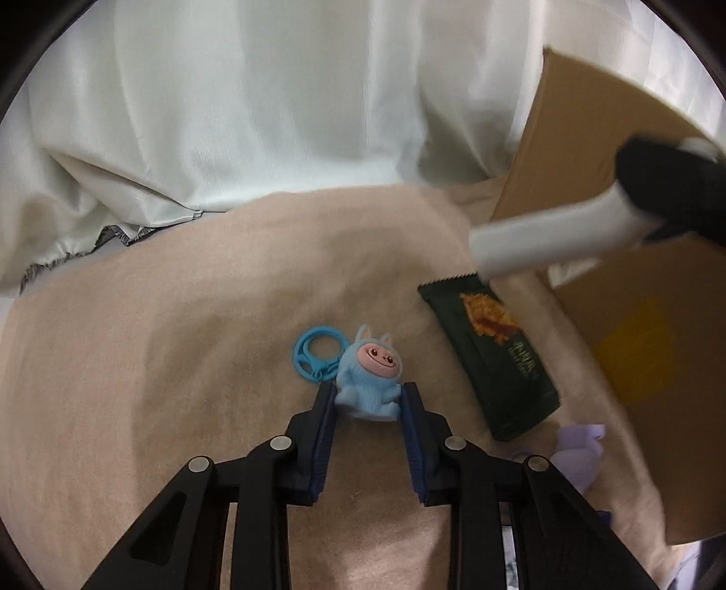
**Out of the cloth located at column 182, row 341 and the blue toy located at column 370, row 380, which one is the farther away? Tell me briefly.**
The cloth is farther.

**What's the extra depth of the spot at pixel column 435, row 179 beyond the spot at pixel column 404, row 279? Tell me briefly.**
The spot at pixel column 435, row 179 is 103 mm farther back.

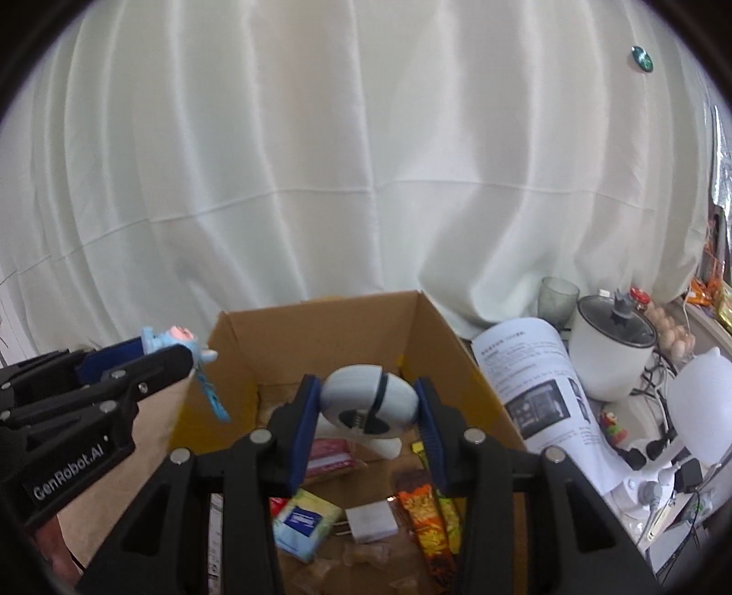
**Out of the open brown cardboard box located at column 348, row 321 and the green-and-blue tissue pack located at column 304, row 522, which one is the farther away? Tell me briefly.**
The open brown cardboard box is farther.

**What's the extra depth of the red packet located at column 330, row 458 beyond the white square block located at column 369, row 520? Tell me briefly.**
The red packet located at column 330, row 458 is 51 mm farther back.

